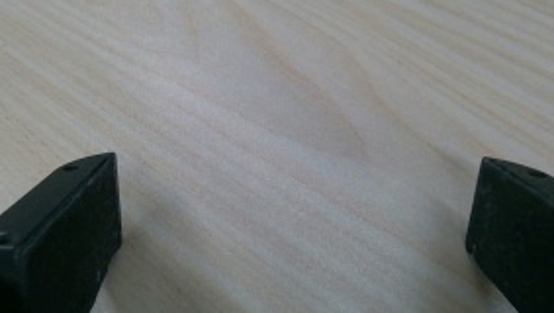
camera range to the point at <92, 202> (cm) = 7.4
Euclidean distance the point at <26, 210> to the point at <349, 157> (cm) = 7.7
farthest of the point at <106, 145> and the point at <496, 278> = point at <106, 145>
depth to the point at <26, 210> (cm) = 6.3
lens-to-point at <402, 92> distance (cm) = 12.5
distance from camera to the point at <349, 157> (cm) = 11.4
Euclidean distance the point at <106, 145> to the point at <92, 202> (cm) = 4.1
